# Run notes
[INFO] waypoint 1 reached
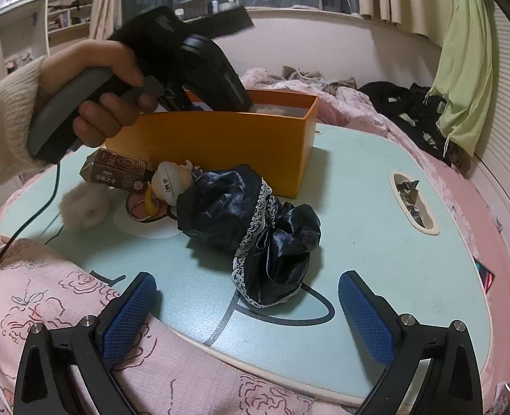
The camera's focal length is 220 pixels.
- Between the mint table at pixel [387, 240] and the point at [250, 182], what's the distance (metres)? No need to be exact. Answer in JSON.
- {"value_m": 0.12}
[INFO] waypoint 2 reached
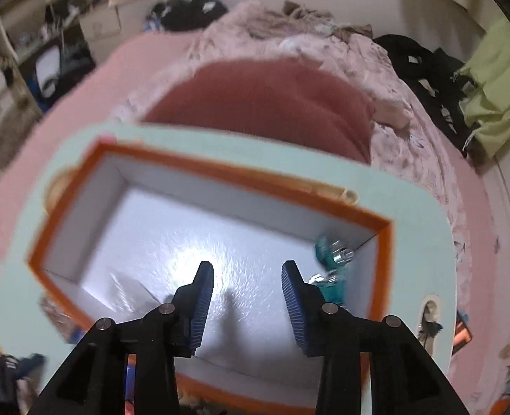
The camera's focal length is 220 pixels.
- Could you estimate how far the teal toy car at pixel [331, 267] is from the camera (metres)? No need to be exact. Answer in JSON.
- {"value_m": 0.18}
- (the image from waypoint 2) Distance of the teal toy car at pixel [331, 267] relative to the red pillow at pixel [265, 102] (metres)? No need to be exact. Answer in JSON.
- {"value_m": 0.20}
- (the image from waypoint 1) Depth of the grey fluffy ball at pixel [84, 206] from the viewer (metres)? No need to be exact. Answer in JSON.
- {"value_m": 0.14}
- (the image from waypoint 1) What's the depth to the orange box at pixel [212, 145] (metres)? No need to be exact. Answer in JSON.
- {"value_m": 0.17}
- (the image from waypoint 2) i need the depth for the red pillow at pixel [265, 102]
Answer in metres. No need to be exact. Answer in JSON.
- {"value_m": 0.24}
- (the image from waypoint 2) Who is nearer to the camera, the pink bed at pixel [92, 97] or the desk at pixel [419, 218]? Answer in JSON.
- {"value": "desk"}
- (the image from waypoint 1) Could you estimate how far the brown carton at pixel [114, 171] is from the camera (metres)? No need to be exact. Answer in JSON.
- {"value_m": 0.16}
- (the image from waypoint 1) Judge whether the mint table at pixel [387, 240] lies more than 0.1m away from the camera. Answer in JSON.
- {"value": true}
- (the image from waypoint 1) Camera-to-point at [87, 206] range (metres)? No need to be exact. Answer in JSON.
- {"value_m": 0.14}
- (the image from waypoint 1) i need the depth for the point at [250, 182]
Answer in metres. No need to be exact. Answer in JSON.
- {"value_m": 0.11}
